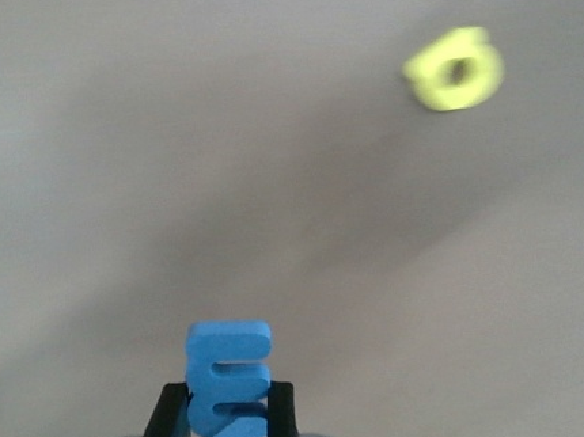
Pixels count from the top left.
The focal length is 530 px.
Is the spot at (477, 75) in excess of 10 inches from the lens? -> nope
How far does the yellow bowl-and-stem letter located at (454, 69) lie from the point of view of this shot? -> The distance from the camera to the yellow bowl-and-stem letter located at (454, 69) is 0.190 meters.
